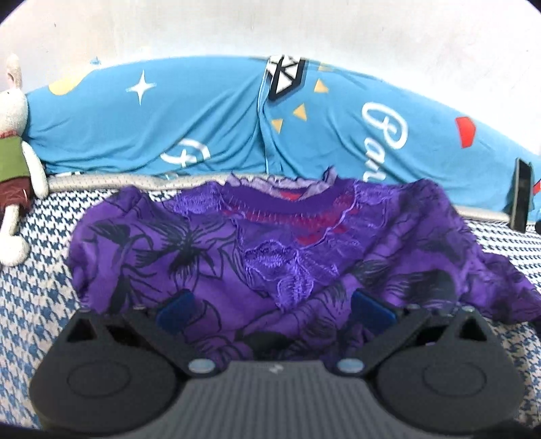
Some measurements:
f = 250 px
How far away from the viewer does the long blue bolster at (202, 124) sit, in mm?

312 millimetres

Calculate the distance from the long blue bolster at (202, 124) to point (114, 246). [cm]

22.7 centimetres

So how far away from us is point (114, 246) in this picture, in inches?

5.8 inches

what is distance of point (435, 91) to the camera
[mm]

363 millimetres

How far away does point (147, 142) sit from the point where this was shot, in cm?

31.6 centimetres

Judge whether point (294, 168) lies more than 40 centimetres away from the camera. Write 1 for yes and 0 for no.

0

